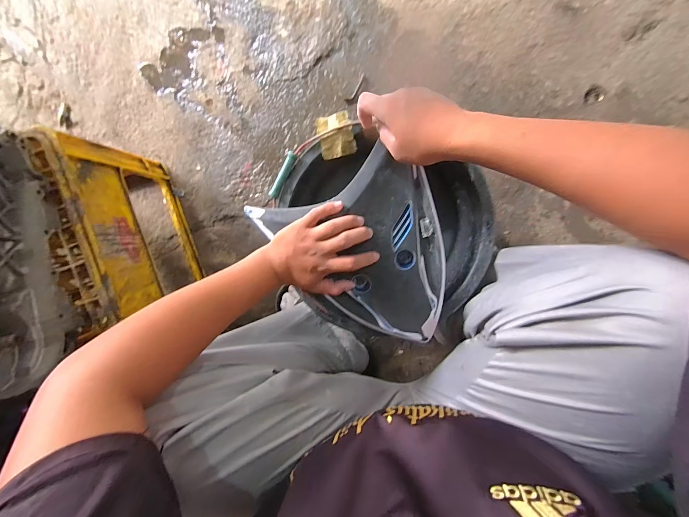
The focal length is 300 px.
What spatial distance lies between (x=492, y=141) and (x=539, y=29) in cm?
56.0

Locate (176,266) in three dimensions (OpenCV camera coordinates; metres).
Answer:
(-0.449, 0.022, 0.794)

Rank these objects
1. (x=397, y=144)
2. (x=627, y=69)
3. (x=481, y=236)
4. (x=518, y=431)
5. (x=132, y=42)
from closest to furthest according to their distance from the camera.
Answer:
(x=518, y=431)
(x=397, y=144)
(x=481, y=236)
(x=627, y=69)
(x=132, y=42)

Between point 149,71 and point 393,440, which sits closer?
point 393,440

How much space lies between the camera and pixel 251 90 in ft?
2.327

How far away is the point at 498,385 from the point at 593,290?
14.3 cm

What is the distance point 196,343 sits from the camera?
0.331 meters

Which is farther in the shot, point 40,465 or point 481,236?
point 481,236

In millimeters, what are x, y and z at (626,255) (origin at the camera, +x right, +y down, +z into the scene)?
(234, -3, 246)

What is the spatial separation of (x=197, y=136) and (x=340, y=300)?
0.587 meters

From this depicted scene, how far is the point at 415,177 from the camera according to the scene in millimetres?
417

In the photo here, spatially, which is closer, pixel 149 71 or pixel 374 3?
pixel 374 3

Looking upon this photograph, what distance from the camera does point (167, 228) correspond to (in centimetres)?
77.7

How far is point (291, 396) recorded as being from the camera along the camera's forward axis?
0.386m

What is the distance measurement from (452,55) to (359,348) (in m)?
0.667

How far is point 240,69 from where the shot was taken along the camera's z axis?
71.0 centimetres

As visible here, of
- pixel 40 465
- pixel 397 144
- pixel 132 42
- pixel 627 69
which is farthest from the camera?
pixel 132 42

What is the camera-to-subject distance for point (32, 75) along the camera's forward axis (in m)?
0.775

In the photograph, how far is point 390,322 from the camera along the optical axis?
0.455 metres

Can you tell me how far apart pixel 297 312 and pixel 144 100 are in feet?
2.224

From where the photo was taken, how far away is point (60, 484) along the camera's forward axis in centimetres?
19.7

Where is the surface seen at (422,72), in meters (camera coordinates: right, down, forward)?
(0.171, -0.410, 0.654)

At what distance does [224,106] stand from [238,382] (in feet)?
2.156
